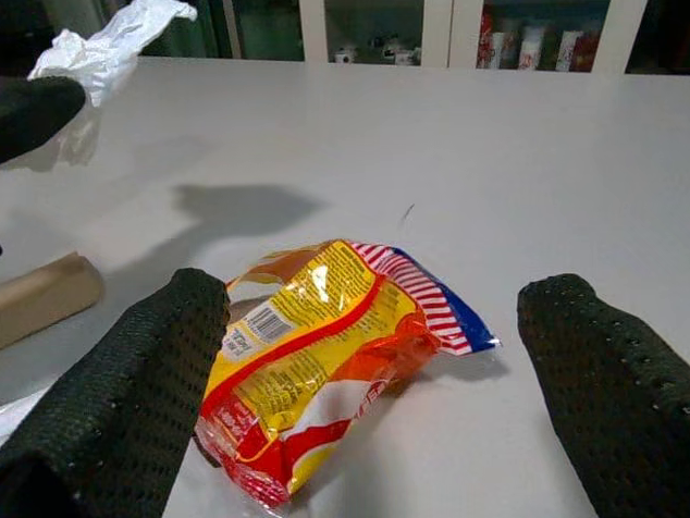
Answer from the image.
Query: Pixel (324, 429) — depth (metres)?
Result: 0.151 m
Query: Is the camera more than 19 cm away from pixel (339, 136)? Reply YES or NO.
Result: YES
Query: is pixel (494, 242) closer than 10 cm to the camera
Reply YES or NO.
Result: NO
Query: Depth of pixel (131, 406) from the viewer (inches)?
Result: 2.4 in
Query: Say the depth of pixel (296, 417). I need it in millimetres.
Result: 150 mm
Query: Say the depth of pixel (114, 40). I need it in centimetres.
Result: 20.3 cm
